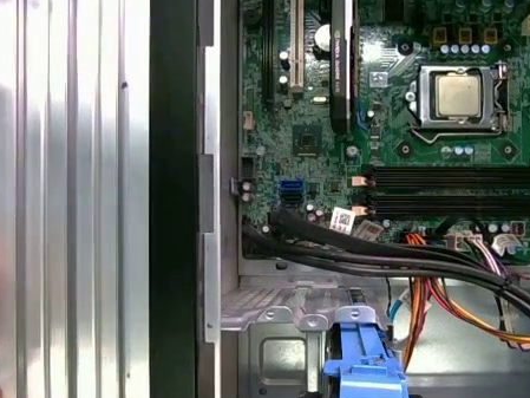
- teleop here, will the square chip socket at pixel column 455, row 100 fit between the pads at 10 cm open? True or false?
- true
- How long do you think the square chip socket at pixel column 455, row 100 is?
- about 7.2 cm
